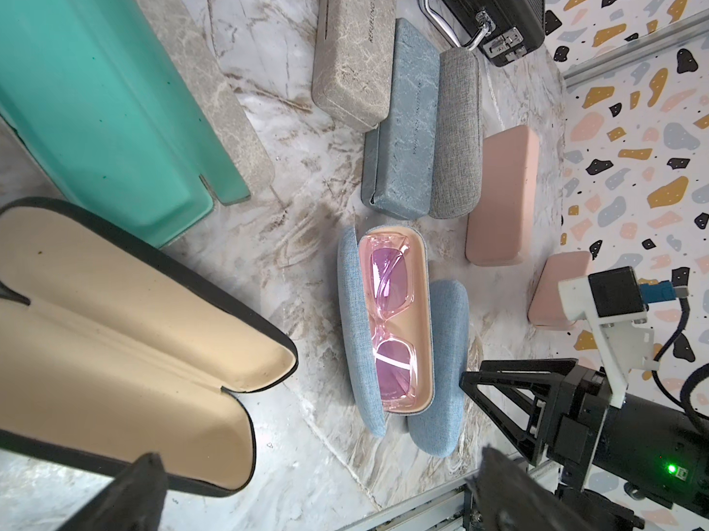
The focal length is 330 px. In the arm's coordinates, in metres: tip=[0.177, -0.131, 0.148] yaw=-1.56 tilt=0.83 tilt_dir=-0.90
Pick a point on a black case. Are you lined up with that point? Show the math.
Black case: pixel (86, 362)
Spot straight below the gripper: (175, 372)
Offset right in the image ≈ -0.043 m
Offset up in the image ≈ 0.012 m
Image right, in the arm's axes = (cos(yaw), sin(yaw)) = (cos(-1.56), sin(-1.56)) = (0.011, -1.000)
Image up, in the arm's axes = (-sin(yaw), cos(yaw)) = (1.000, 0.011)
Move = offset right · image right + offset up · image up = -0.043 · (0.011, -1.000) + 0.012 · (1.000, 0.011) = (0.012, 0.043) m
Target = tip + move = (0.177, -0.131) + (0.012, 0.043) = (0.189, -0.088) m
Length of the move = √(0.012² + 0.043²) = 0.045 m
Lined up (within 0.02 m)? 0.045 ≥ 0.02, so no
